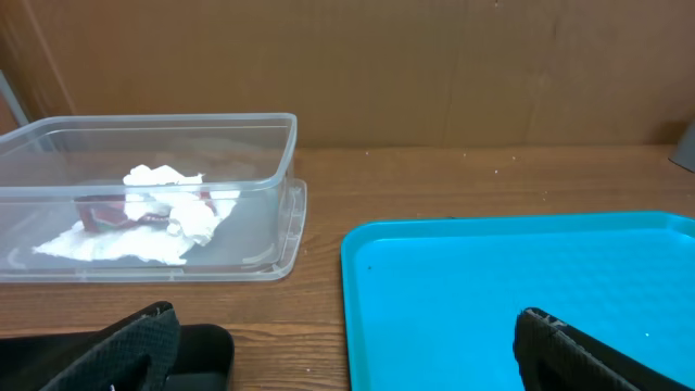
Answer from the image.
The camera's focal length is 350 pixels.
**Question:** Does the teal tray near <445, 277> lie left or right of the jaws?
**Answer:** right

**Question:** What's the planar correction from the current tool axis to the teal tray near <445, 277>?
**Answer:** right: 9.3 centimetres / down: 14.6 centimetres

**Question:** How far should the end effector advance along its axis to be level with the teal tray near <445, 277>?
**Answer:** 19.9 centimetres

